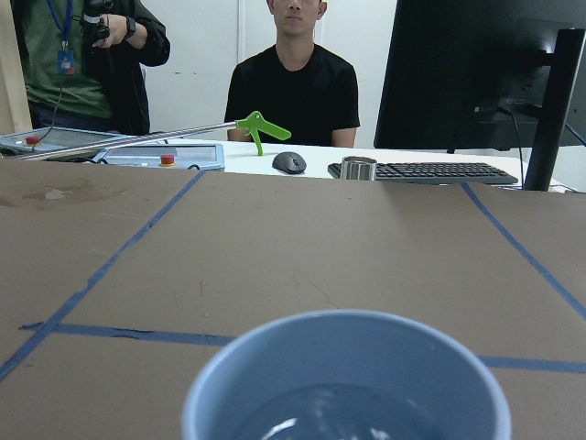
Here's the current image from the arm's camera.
From the viewpoint of this photo, point (61, 181) is 58.5 centimetres away.
Between point (189, 170) and point (290, 16), the object deeper in the scene is point (290, 16).
Point (42, 16) is at a depth of 153.8 centimetres.
Seen from the camera, point (145, 121) lies at a depth of 176.3 centimetres.
distance from point (290, 16) to point (61, 181) is roughly 101.9 centimetres
